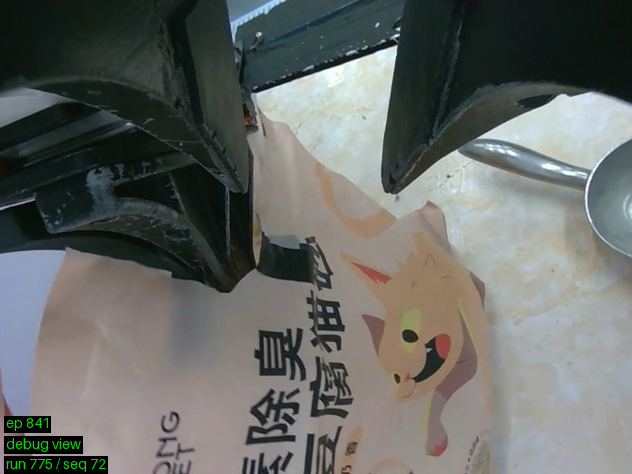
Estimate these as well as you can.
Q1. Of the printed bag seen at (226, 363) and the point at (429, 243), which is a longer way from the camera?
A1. the point at (429, 243)

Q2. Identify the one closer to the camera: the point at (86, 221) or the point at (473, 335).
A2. the point at (86, 221)

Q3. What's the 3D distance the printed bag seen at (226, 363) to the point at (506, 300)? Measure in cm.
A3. about 23.7 cm

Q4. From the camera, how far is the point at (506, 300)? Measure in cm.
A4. about 32.1 cm

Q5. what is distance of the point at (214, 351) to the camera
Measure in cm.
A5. about 16.5 cm

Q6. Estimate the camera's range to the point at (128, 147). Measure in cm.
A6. about 12.1 cm

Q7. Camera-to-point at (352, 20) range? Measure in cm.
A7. about 48.3 cm

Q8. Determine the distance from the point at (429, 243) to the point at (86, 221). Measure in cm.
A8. about 21.9 cm

